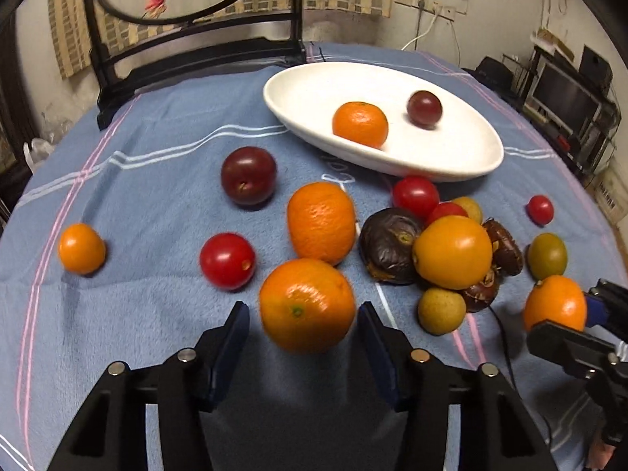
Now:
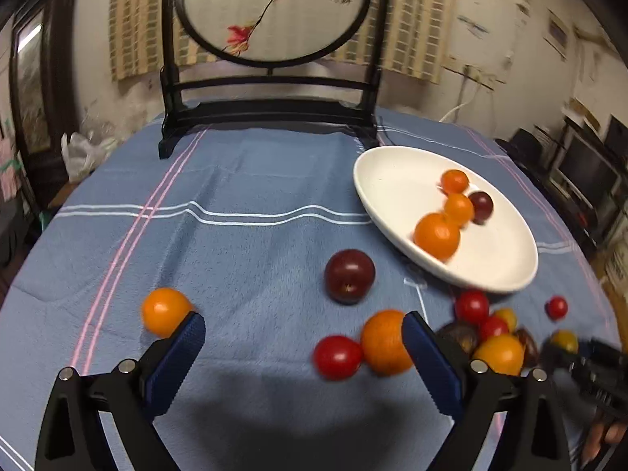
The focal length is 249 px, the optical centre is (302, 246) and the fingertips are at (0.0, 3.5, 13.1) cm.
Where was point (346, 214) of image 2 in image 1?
[262, 128]
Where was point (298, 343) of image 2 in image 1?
[192, 254]
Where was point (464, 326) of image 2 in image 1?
[402, 215]
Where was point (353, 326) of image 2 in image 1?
[256, 229]
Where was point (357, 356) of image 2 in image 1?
[244, 253]
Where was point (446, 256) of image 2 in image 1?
[372, 143]
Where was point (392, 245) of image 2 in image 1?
[309, 144]
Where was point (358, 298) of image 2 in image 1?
[260, 197]
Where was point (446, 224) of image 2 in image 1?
[365, 109]
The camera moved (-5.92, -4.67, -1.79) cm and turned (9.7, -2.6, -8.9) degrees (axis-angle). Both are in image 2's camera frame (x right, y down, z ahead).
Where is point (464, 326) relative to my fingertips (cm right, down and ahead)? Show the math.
Same point in image 1: (402, 215)
Lens distortion: too large to triangulate
Estimated depth: about 15.0 cm
Right of the camera: about 12.0 cm
Down from the camera: about 6.0 cm
From the fingertips = (right, down, depth) - fingertips = (12.0, 6.0, 15.0) - (0.0, 3.5, 13.1) = (12.0, 2.5, 1.9) cm
Between the fingers? no
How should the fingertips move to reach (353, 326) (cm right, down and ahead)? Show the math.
Same point in image 1: (256, 229)
Lens distortion: small
Without the rotation = (256, 229) rotated by (-9.7, 2.6, 8.9) degrees = (267, 265)
Parallax in x = 267 - 353 = -86 px
Pixels from centre = 267 - 302 = -35 px
Depth = (focal length * move right - pixels from centre * move ahead) / parallax = (249 * (-5.92) - (-35) * (-1.79)) / (-86) = (-1474.08 - 62.65) / (-86) = -1536.73 / (-86) = 17.9 cm
Right of the camera: about 3.8 cm
Down from the camera: about 6.0 cm
From the fingertips = (right, down, depth) - fingertips = (3.8, 6.0, 17.9) - (0.0, 3.5, 13.1) = (3.8, 2.5, 4.8) cm
Between the fingers? no
